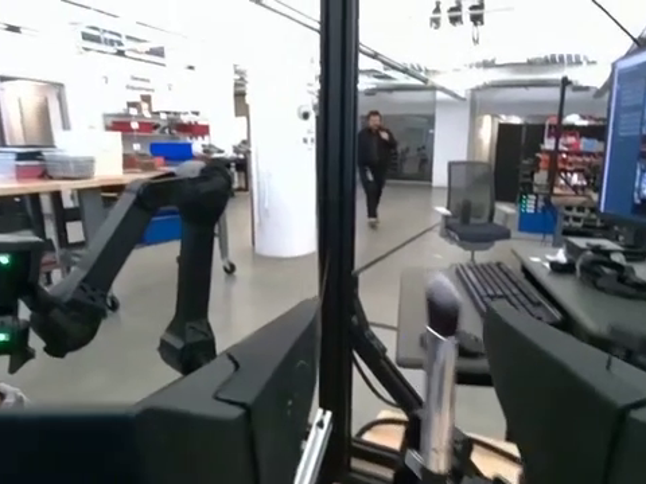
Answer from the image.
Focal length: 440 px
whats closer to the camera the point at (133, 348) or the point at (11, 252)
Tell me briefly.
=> Going with the point at (11, 252).
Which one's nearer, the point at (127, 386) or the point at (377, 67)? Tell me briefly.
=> the point at (127, 386)
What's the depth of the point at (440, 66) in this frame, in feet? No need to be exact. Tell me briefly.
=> About 16ft.
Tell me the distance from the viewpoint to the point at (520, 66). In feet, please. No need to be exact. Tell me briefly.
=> The point at (520, 66) sits about 16ft away.
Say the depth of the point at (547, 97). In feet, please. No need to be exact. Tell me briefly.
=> Around 16ft.
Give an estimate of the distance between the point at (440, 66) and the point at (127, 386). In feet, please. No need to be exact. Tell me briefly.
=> I get 15ft.
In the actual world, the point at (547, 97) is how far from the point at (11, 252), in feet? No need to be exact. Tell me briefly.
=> About 18ft.
